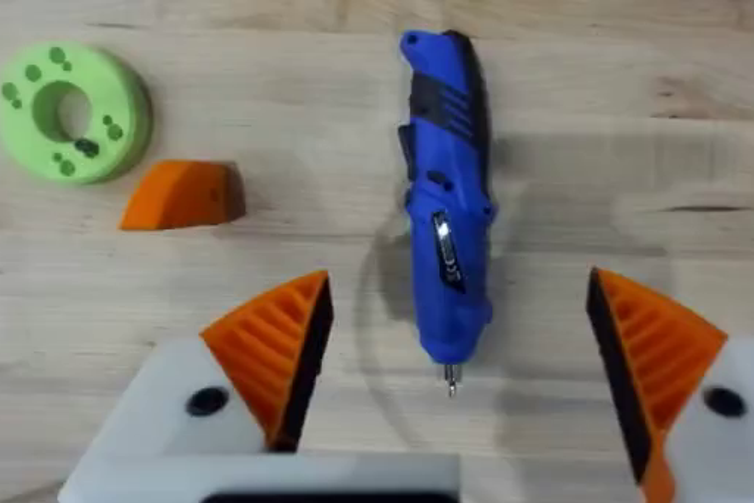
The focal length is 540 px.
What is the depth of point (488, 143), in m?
0.333
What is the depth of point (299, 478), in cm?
9.8
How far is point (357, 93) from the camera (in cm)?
35.1
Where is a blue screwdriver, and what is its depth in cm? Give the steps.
Location: (446, 191)
Opposite edges: (437, 32), (461, 365)
Size in pixels = sqrt((461 - 437)^2 + (365 - 32)^2) = 334 px
Physical size: about 20.0 cm
Distance = focal length * physical size / size in pixels = 540 * 20.0 / 334 = 32.3 cm
